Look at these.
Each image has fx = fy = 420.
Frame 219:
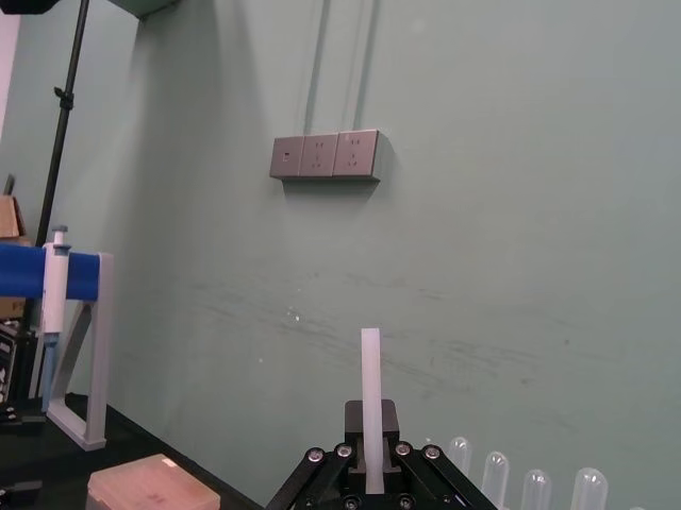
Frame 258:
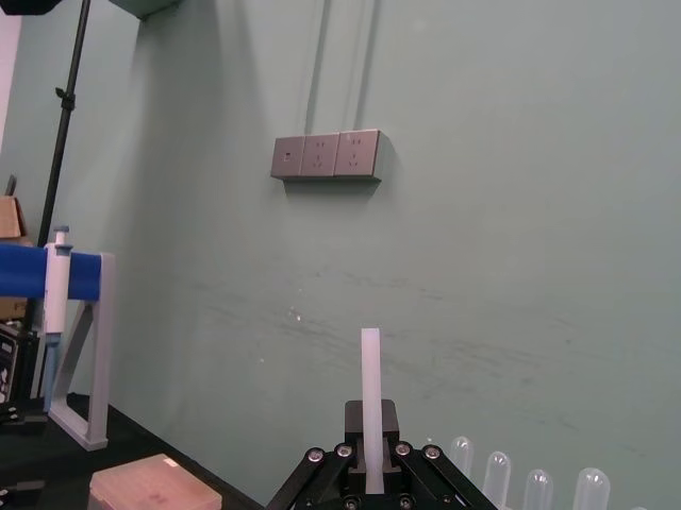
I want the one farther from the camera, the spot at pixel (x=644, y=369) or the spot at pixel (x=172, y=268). The spot at pixel (x=172, y=268)
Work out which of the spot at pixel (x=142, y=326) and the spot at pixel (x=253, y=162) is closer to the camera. The spot at pixel (x=253, y=162)
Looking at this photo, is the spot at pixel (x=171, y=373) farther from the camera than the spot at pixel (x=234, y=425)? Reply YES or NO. YES
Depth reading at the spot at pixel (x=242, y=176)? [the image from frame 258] 102.8 cm
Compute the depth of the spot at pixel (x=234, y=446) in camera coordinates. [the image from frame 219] 94.3 cm
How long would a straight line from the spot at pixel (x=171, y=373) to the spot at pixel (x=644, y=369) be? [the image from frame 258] 103.8 cm
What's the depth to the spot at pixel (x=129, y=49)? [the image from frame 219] 145.0 cm
